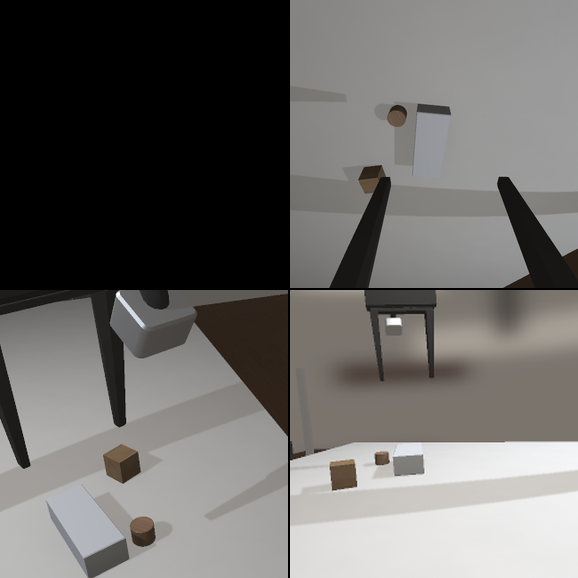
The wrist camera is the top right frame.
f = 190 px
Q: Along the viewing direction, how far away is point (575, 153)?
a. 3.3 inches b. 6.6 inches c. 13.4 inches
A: c. 13.4 inches
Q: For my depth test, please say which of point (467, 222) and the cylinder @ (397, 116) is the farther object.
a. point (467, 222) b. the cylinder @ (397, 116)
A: a. point (467, 222)
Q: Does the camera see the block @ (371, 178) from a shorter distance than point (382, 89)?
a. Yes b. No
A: b. No
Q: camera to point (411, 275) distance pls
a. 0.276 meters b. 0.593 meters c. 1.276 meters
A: b. 0.593 meters
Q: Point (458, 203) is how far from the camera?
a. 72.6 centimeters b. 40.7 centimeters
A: b. 40.7 centimeters
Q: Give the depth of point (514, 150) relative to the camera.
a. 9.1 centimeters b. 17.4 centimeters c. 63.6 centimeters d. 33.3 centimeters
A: d. 33.3 centimeters
